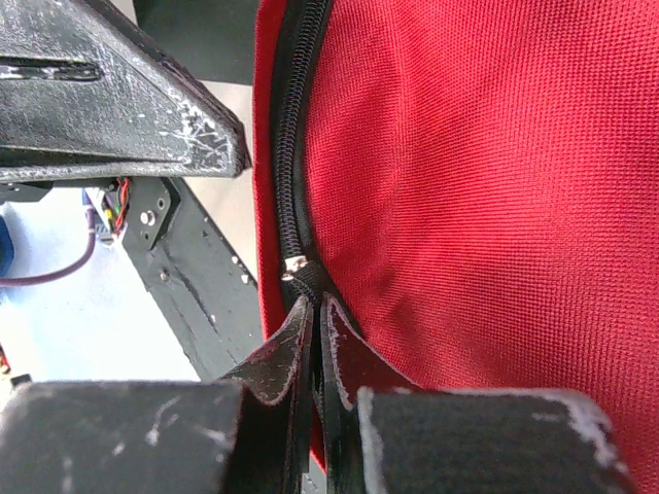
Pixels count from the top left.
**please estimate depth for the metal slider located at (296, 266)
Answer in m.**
Roughly 0.147m.

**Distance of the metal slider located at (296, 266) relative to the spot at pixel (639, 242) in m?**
My estimate is 0.110m.

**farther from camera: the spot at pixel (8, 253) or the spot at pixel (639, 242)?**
I think the spot at pixel (8, 253).

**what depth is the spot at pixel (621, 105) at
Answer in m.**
Roughly 0.118m from the viewpoint.

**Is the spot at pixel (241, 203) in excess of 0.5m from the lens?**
No

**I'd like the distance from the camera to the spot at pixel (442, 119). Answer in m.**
The depth is 0.147m.

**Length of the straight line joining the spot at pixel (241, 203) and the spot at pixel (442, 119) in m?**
roughly 0.185m

